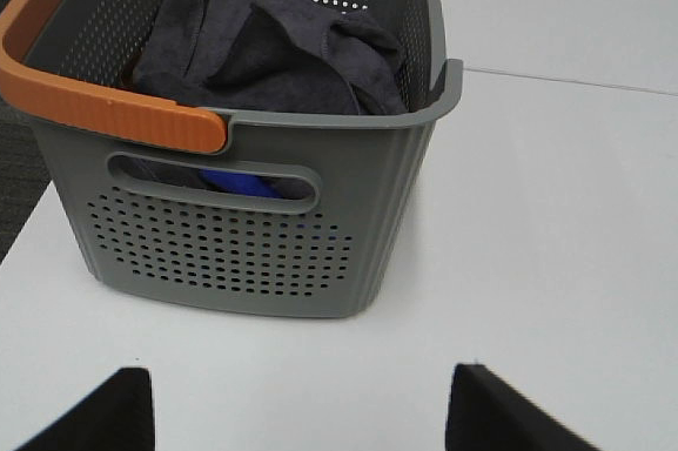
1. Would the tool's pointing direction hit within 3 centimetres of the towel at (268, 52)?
no
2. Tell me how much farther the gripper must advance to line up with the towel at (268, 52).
approx. 40.0 centimetres
